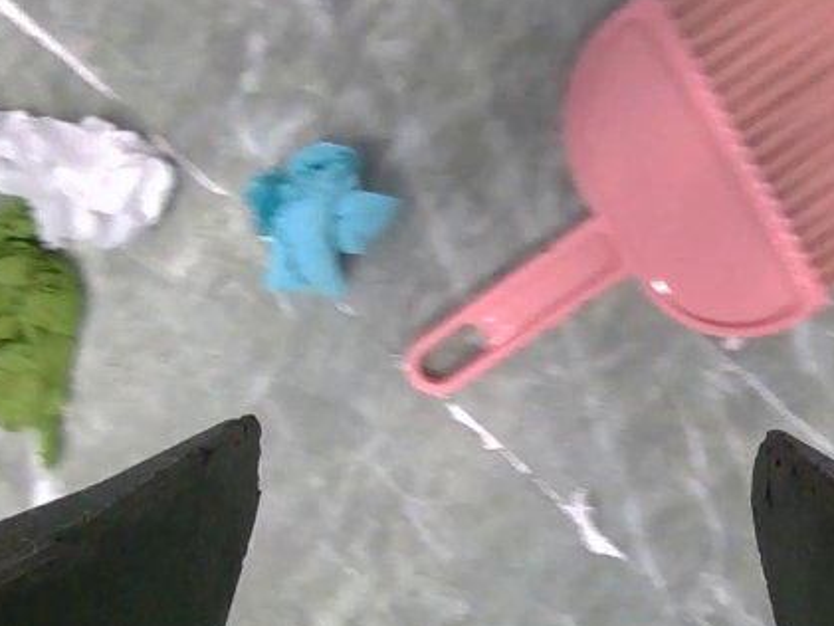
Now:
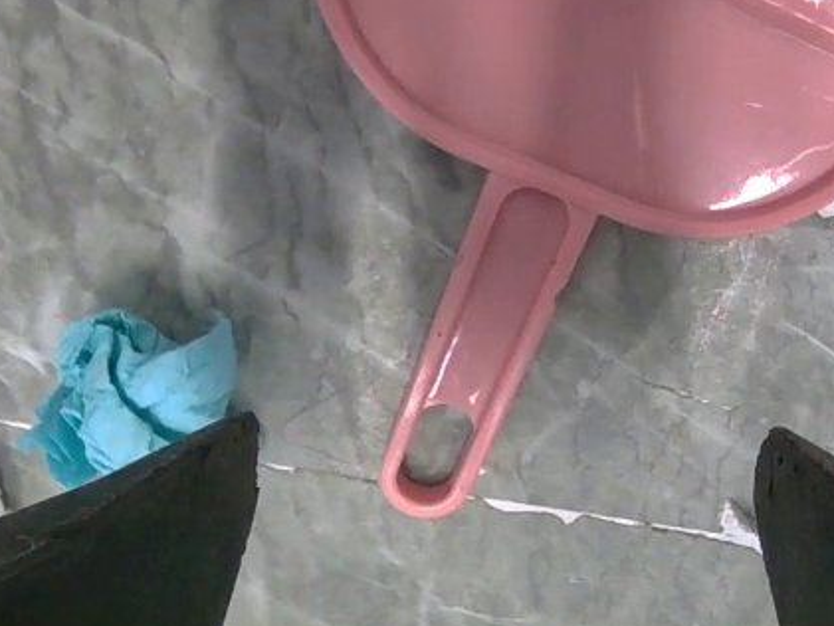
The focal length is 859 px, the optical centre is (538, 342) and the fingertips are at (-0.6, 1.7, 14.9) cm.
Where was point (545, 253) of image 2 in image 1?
[587, 277]
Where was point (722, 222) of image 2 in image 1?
[685, 315]
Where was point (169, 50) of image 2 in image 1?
[471, 46]
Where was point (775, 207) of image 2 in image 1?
[710, 323]
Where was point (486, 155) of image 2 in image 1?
[597, 206]
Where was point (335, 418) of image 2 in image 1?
[402, 299]
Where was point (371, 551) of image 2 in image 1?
[357, 398]
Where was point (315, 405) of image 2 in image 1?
[398, 283]
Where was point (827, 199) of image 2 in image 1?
[735, 335]
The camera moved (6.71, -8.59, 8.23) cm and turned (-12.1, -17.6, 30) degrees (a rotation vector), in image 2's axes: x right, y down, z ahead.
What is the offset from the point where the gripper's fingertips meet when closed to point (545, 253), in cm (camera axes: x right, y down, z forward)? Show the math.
Same point in image 1: (587, 277)
Lens distortion: small
Without the rotation = (587, 277) rotated by (12.1, 17.6, -30) degrees = (767, -4)
Disparity in y = -4 - 253 = -257 px
Pixels from centre = -4 - 342 = -346 px
Depth = (focal length * move down - pixels from centre * move ahead) / disparity = (859 * (-8.59) - (-346) * 8.23) / (-257) = (-7378.81 - (-2847.58)) / (-257) = -4531.23 / (-257) = 17.6 cm
Right of the camera = (x - centre x) * depth / focal length = (545 - 538) * 17.6 / 859 = 0.1 cm
Down from the camera = (y - centre y) * depth / focal length = (253 - 342) * 17.6 / 859 = -1.8 cm
From the fingertips = (right, down, depth) - fingertips = (0.1, -1.8, 17.6) - (-0.6, 1.7, 14.9) = (0.7, -3.5, 2.7) cm
Between the fingers? no
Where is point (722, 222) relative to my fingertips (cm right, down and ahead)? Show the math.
Same point in image 1: (685, 315)
Lens distortion: small
Without the rotation = (685, 315) rotated by (12.1, 17.6, -30) degrees = (890, -32)
Disparity in y = -32 - 222 = -254 px
Pixels from centre = -32 - 342 = -374 px
Depth = (focal length * move down - pixels from centre * move ahead) / disparity = (859 * (-8.59) - (-374) * 8.23) / (-254) = (-7378.81 - (-3078.02)) / (-254) = -4300.79 / (-254) = 16.9 cm
Right of the camera = (x - centre x) * depth / focal length = (722 - 538) * 16.9 / 859 = 3.6 cm
Down from the camera = (y - centre y) * depth / focal length = (222 - 342) * 16.9 / 859 = -2.4 cm
From the fingertips = (right, down, depth) - fingertips = (3.6, -2.4, 16.9) - (-0.6, 1.7, 14.9) = (4.2, -4.1, 2.0) cm
Between the fingers? no
